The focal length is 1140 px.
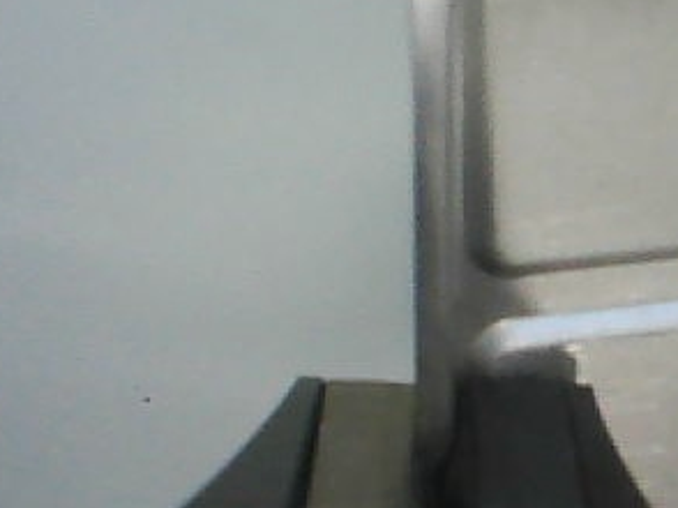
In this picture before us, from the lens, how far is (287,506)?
95 millimetres

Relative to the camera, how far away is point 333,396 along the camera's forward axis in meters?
0.119

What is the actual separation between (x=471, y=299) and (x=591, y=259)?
0.019 metres

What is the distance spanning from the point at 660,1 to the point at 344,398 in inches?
2.31

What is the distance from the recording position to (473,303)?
122 millimetres

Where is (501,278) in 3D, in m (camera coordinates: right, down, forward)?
(0.018, 0.003, 0.129)

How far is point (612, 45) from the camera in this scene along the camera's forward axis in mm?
128

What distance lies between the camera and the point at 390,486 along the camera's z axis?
103mm

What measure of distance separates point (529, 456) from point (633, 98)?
0.050m

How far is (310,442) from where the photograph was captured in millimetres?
109

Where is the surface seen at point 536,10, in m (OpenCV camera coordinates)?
(0.022, -0.028, 0.126)

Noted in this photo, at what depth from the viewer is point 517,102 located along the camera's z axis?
126 millimetres

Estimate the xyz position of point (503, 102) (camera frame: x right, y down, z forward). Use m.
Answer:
(0.018, -0.017, 0.126)

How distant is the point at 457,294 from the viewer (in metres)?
0.118

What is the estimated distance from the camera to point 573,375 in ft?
0.387
